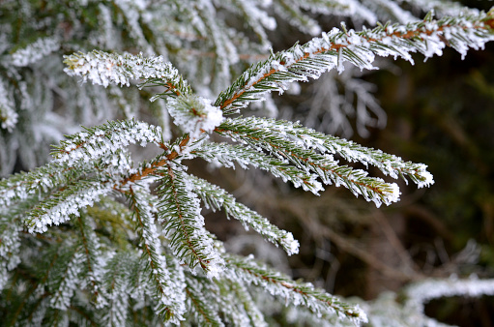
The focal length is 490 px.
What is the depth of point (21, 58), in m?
0.395
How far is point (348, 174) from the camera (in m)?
0.273
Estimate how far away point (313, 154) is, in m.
0.274
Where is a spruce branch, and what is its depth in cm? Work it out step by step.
Pixel: (345, 150)
Endpoints: (245, 119), (432, 179)
Size in the image = √((432 - 245)² + (179 - 119)²) = 196 px
Real size ≈ 11.0 cm
Distance = focal length × real size / size in the image = 490 × 11.0 / 196 = 27.5 cm
